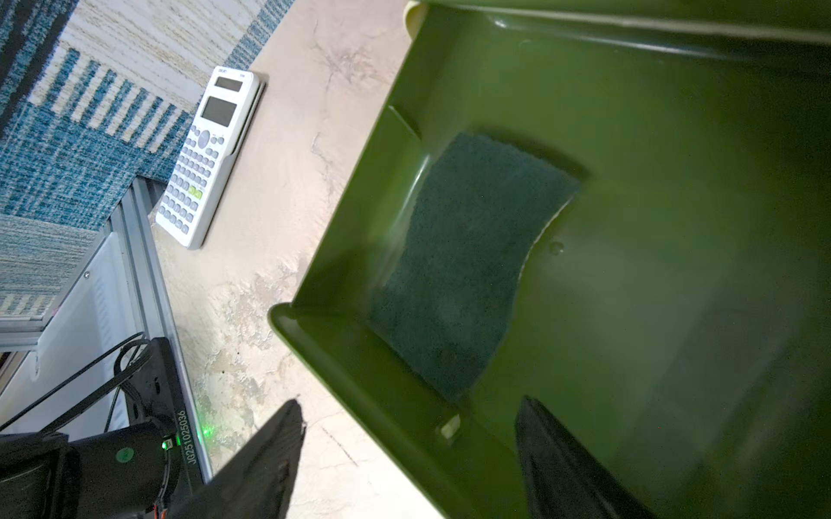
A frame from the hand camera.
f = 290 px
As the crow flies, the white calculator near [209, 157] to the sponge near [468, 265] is 280 mm.
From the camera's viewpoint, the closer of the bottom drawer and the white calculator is the bottom drawer.
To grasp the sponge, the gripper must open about 68 mm.
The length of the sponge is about 124 mm.
